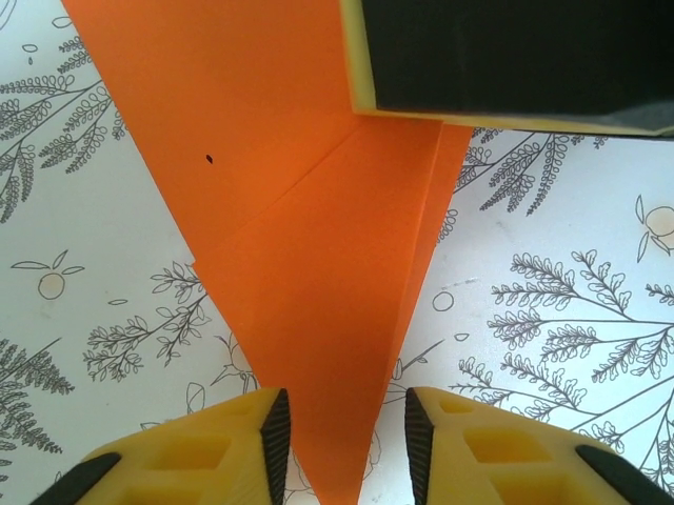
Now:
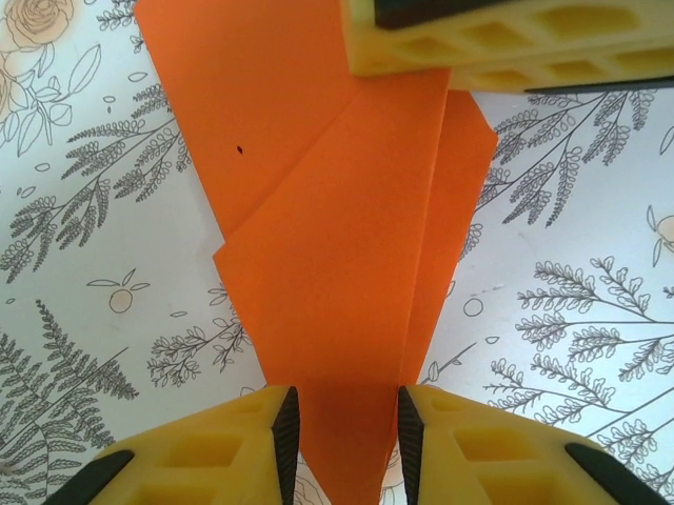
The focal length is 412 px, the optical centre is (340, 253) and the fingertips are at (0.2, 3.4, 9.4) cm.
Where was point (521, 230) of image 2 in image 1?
[500, 219]
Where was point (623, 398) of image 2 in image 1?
[594, 399]
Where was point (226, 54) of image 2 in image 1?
out of view
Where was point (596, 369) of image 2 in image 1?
[569, 370]
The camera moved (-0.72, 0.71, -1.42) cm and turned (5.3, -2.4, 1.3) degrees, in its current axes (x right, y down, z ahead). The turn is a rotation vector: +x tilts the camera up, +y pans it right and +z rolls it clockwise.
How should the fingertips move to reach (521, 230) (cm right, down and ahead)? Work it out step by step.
In image 1: (500, 219)
Lens distortion: small
With the camera's turn undone = (500, 219) rotated by (-5.3, 2.4, -1.3) degrees = (519, 253)
Parallax in y = 253 - 230 = 23 px
Pixels from centre = 253 - 253 = 0 px
Depth = (focal length * move down - pixels from centre * move ahead) / parallax = (412 * 0.71 - 0 * (-1.42)) / 23 = (292.52 - 0) / 23 = 292.52 / 23 = 12.7 cm
Right of the camera = (x - centre x) * depth / focal length = (521 - 340) * 12.7 / 412 = 5.6 cm
Down from the camera = (y - centre y) * depth / focal length = (230 - 253) * 12.7 / 412 = -0.7 cm
Offset = (right, down, depth) - fingertips = (5.6, -0.7, 12.7) - (0.2, 3.4, 9.4) = (5.4, -4.1, 3.3) cm
If I closed now, would that point be between the fingertips? no
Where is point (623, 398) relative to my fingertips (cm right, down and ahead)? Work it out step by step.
In image 1: (594, 399)
Lens distortion: small
With the camera's turn undone = (594, 399) rotated by (-5.3, 2.4, -1.3) degrees = (633, 442)
Parallax in y = 442 - 398 = 44 px
Pixels from centre = 442 - 253 = 189 px
Depth = (focal length * move down - pixels from centre * move ahead) / parallax = (412 * 0.71 - 189 * (-1.42)) / 44 = (292.52 - (-268.38)) / 44 = 560.9 / 44 = 12.7 cm
Right of the camera = (x - centre x) * depth / focal length = (623 - 340) * 12.7 / 412 = 8.7 cm
Down from the camera = (y - centre y) * depth / focal length = (398 - 253) * 12.7 / 412 = 4.5 cm
Offset = (right, down, depth) - fingertips = (8.7, 4.5, 12.7) - (0.2, 3.4, 9.4) = (8.5, 1.1, 3.3) cm
If I closed now, would that point be between the fingertips? no
